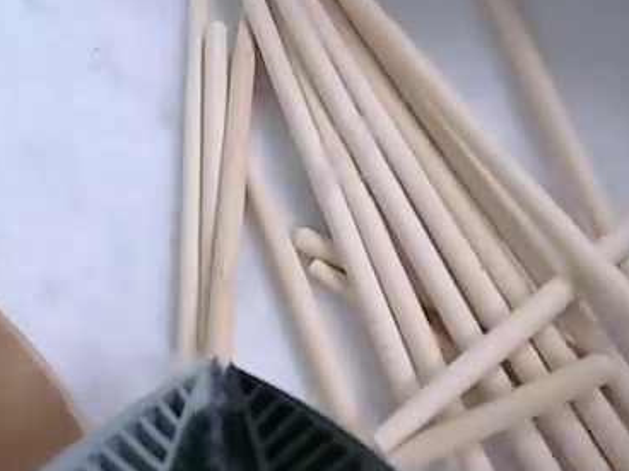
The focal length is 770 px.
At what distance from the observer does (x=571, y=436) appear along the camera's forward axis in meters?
0.142

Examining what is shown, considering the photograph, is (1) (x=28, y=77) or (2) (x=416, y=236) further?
(1) (x=28, y=77)

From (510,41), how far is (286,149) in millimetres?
57

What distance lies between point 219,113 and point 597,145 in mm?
83

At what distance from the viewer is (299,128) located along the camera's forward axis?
0.565ft

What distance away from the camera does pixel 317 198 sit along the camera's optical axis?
173mm

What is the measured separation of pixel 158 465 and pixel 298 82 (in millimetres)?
101

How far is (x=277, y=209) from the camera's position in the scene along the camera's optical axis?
0.171 metres

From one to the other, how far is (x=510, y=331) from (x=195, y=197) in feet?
0.239

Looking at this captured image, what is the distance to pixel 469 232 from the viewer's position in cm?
15.8

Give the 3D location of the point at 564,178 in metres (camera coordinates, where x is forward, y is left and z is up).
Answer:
(0.166, -0.052, 0.012)

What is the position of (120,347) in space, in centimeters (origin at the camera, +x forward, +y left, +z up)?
(16.7, 4.3, -2.5)

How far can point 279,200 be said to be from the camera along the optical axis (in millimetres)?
174

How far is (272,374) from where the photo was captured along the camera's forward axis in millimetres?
161

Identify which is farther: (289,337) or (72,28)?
(72,28)

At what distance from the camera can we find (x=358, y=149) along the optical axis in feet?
0.553

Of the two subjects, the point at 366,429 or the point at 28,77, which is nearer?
the point at 366,429
